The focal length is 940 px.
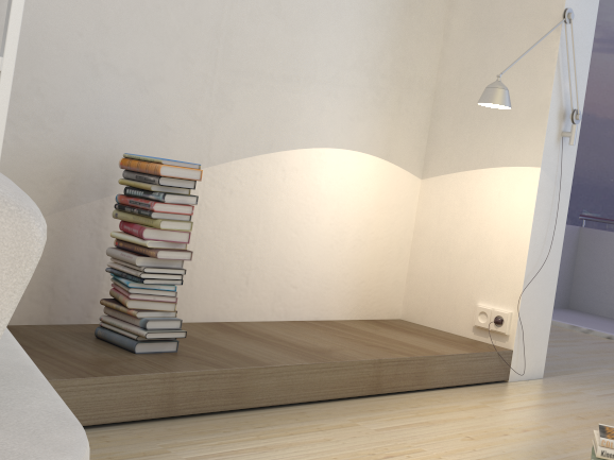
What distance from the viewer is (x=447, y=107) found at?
513cm

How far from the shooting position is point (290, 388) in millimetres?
3609

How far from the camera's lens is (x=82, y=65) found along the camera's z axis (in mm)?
3530

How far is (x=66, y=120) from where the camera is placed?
3.52 m

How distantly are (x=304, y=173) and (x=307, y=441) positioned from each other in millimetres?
1641

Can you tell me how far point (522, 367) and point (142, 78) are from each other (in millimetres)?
2467

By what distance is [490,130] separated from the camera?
4950 mm

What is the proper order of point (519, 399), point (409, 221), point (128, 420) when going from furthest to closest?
point (409, 221) > point (519, 399) > point (128, 420)

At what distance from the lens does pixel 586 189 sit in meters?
11.0

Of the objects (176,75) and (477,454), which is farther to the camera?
(176,75)

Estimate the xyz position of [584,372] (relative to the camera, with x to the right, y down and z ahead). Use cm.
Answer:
(158, 80, 549)

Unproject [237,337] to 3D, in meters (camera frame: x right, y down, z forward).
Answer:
(-0.29, 0.45, 3.97)

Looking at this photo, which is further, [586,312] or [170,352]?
[586,312]

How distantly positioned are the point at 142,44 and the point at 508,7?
7.00ft

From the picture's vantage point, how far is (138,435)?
9.76 feet

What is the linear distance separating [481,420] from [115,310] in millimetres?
1552

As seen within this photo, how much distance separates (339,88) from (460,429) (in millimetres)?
1779

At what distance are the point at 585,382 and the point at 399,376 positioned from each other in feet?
4.95

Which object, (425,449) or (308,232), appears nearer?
(425,449)

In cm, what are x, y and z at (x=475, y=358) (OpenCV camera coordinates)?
(80, 61, 455)

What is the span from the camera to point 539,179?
187 inches

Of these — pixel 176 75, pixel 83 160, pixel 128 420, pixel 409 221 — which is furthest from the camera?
pixel 409 221

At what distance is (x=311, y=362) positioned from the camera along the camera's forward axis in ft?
12.1
